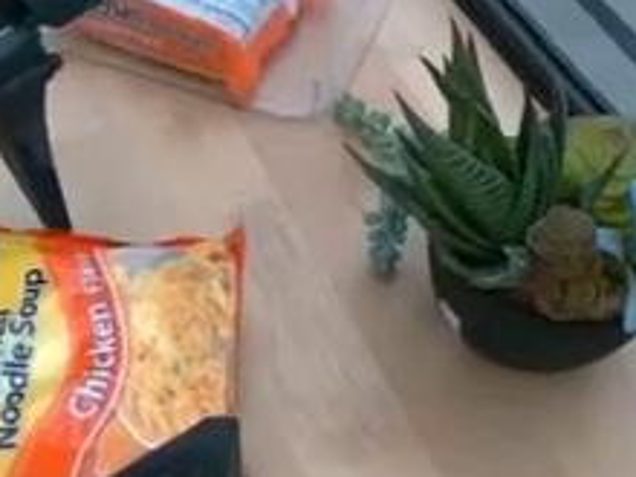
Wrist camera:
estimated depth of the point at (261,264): 15.8 in
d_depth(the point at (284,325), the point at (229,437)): 11.2 in
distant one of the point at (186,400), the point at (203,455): the point at (186,400)
